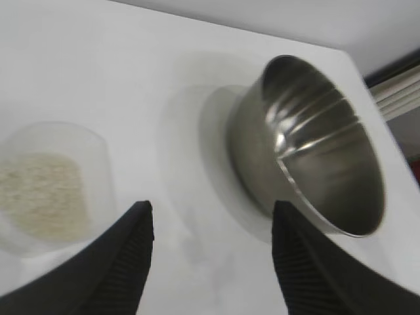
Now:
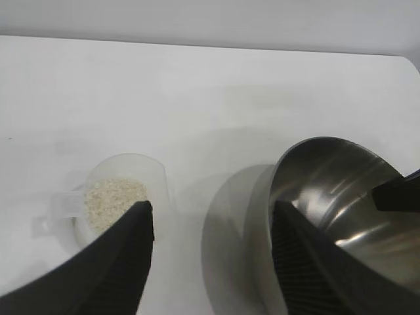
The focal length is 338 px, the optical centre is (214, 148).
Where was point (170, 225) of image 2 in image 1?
[107, 211]
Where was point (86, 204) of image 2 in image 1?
[0, 184]
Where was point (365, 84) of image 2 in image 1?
hidden
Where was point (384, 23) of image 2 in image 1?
[333, 13]
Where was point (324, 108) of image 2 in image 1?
hidden
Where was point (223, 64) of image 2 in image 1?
[172, 34]
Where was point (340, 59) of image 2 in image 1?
[288, 44]
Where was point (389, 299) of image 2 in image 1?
on the gripper
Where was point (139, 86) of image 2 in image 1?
[73, 46]
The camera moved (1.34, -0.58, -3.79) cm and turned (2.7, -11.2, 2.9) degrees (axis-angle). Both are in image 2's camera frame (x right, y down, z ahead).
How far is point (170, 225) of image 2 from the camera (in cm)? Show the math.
In image 1: (107, 211)
Lens distortion: small
Without the rotation = (107, 211) rotated by (-2.7, 11.2, -2.9) degrees = (179, 228)
Parallax in x = 179 - 170 = 9 px, too small to triangulate
Depth by eye ≈ 33.5 cm
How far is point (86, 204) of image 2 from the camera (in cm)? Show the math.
In image 1: (0, 184)
Lens distortion: small
Without the rotation = (0, 184) rotated by (-2.7, 11.2, -2.9) degrees = (84, 204)
Parallax in x = 84 - 86 = -2 px, too small to triangulate
Depth by eye ≈ 27.5 cm
